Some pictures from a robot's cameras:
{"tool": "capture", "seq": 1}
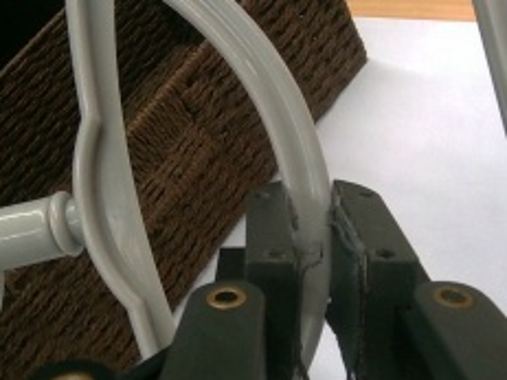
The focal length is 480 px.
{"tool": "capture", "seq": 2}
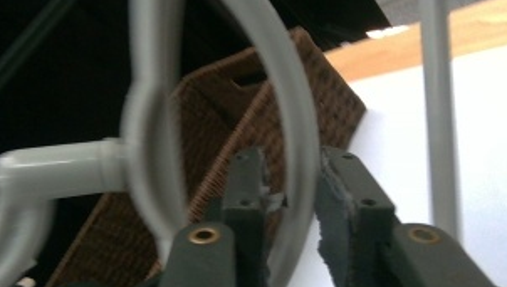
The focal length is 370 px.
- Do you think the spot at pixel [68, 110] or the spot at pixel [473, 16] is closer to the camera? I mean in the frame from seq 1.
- The spot at pixel [473, 16].
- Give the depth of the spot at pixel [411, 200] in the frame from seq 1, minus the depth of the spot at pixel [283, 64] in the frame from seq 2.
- 18.0 centimeters.
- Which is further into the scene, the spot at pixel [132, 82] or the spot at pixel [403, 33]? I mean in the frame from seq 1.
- The spot at pixel [132, 82].
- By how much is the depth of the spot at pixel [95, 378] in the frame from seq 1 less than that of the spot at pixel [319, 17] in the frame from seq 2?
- 134.1 centimeters.
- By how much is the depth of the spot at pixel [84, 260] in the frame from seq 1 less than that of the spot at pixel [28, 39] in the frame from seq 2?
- 53.5 centimeters.
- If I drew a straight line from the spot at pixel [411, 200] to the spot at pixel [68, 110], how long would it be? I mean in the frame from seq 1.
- Around 36.1 centimeters.
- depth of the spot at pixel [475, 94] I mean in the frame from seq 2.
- Around 29.8 centimeters.
